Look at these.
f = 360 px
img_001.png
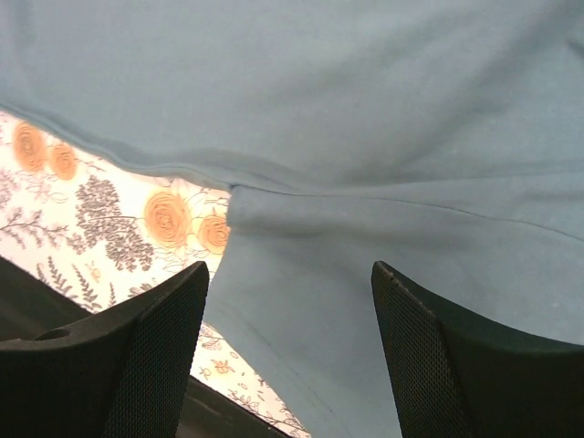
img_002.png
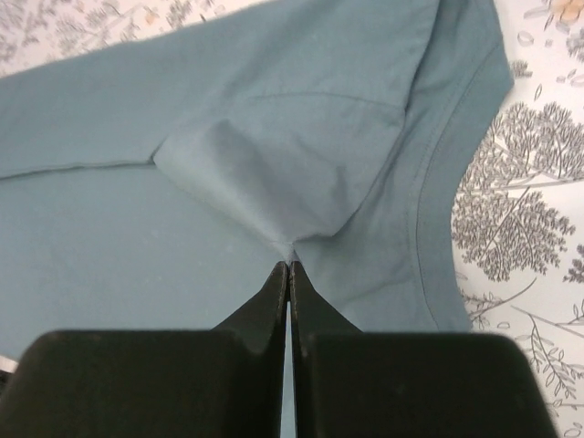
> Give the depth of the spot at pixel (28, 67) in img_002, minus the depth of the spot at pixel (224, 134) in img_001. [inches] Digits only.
8.4
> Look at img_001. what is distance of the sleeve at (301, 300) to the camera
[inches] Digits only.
8.6
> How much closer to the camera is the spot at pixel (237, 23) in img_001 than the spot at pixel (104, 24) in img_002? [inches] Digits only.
6.4
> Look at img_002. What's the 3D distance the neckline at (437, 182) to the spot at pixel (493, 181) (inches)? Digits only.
1.3
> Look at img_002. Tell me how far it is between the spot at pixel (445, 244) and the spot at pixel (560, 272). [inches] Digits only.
2.5
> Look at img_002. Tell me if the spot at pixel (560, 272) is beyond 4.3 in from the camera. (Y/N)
Y
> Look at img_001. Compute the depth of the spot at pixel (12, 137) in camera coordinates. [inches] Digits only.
11.6
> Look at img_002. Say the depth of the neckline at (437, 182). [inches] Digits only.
9.1
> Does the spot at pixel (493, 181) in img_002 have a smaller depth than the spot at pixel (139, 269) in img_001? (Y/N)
Y
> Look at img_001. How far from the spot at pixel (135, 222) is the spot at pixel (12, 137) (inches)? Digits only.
5.6
